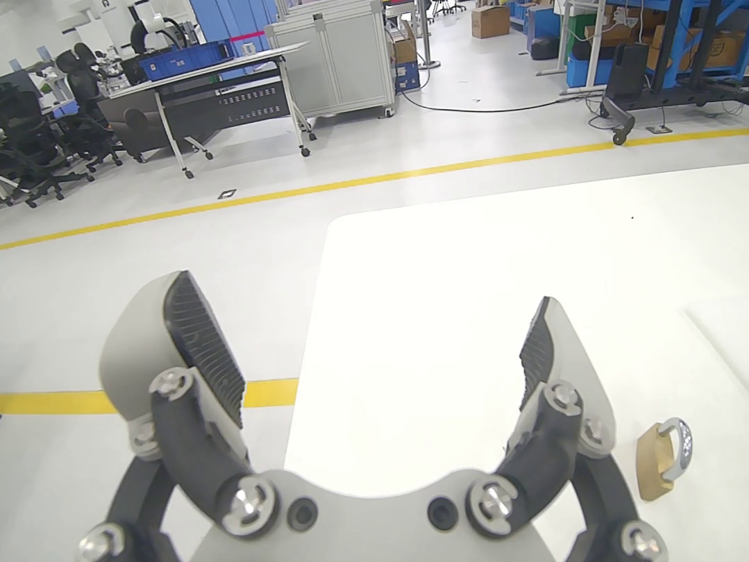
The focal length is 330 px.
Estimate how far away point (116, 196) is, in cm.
260.8
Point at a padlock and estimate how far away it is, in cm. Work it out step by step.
Location: (658, 467)
Edge pixels: (664, 422), (664, 494)
Size in the image = 494 − 422 = 72 px
Actual size ≈ 4.6 cm
Distance from the camera = focal length × actual size ÷ size in the image = 330 × 4.6 ÷ 72 = 21.1 cm
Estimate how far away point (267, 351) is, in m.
1.223
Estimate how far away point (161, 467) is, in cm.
7.7
